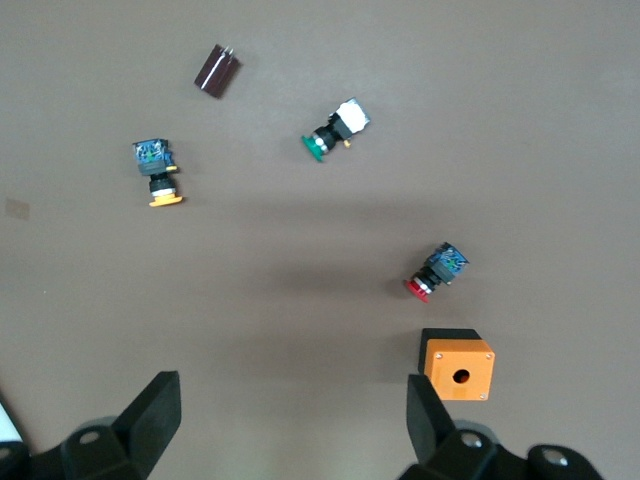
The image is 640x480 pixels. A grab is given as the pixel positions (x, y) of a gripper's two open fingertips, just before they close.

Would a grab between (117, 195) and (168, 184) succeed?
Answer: No

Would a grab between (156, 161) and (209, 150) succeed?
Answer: No

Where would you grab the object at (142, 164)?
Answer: [[141, 177], [185, 165]]

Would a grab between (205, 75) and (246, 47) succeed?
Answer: No

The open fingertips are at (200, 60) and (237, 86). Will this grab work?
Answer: Yes

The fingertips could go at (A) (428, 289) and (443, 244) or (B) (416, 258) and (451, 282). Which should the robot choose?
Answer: B

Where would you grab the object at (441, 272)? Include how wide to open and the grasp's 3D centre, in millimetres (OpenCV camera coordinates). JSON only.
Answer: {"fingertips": [[406, 291], [448, 237]], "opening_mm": 90, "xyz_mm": [138, 31, 508]}

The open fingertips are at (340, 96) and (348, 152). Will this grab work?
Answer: Yes

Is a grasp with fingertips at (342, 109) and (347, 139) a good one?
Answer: No

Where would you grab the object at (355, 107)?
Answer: [[321, 111], [352, 153]]

